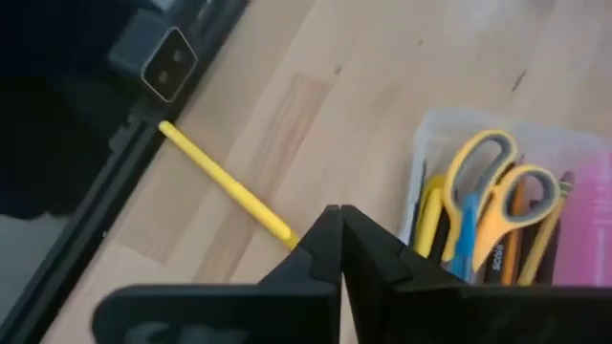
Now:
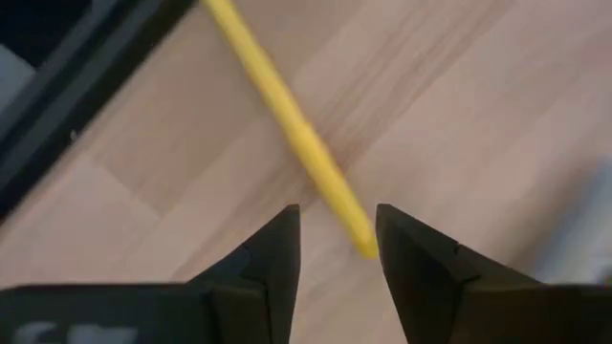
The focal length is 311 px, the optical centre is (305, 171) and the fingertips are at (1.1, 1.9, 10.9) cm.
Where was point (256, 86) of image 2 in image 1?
[204, 172]
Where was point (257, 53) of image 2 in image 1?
[200, 154]
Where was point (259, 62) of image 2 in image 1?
[202, 158]
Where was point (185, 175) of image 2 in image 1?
[174, 235]
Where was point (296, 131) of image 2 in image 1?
[233, 188]
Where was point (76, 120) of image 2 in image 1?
[105, 225]
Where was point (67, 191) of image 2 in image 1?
[104, 268]
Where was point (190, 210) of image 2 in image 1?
[181, 257]
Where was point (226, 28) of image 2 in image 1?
[180, 146]
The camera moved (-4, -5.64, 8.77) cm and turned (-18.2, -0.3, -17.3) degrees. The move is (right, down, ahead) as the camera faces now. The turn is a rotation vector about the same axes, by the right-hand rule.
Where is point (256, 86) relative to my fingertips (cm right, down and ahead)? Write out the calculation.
Match in image 1: (204, 172)
Lens distortion: small
Without the rotation = (204, 172) rotated by (18.2, 0.3, 17.3) degrees = (219, 39)
Disparity in y = 39 - 86 = -47 px
Pixels from centre = 39 - 171 = -132 px
Depth = (focal length * move down - pixels from centre * move ahead) / disparity = (311 * (-5.64) - (-132) * 8.77) / (-47) = (-1754.04 - (-1157.64)) / (-47) = -596.4 / (-47) = 12.7 cm
Right of the camera = (x - centre x) * depth / focal length = (256 - 305) * 12.7 / 311 = -2.0 cm
Down from the camera = (y - centre y) * depth / focal length = (86 - 171) * 12.7 / 311 = -3.5 cm
Offset = (right, down, depth) - fingertips = (-2.0, -3.5, 12.7) - (1.1, 1.9, 10.9) = (-3.1, -5.4, 1.8) cm
Between the fingers? no
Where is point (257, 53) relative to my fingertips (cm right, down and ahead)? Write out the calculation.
Match in image 1: (200, 154)
Lens distortion: small
Without the rotation = (200, 154) rotated by (18.2, 0.3, 17.3) degrees = (219, 17)
Disparity in x = 219 - 257 = -38 px
Pixels from centre = 219 - 305 = -86 px
Depth = (focal length * move right - pixels from centre * move ahead) / disparity = (311 * (-4) - (-86) * 8.77) / (-38) = (-1244 - (-754.22)) / (-38) = -489.78 / (-38) = 12.9 cm
Right of the camera = (x - centre x) * depth / focal length = (257 - 305) * 12.9 / 311 = -2.0 cm
Down from the camera = (y - centre y) * depth / focal length = (53 - 171) * 12.9 / 311 = -4.9 cm
Offset = (right, down, depth) - fingertips = (-2.0, -4.9, 12.9) - (1.1, 1.9, 10.9) = (-3.1, -6.8, 2.0) cm
Between the fingers? no
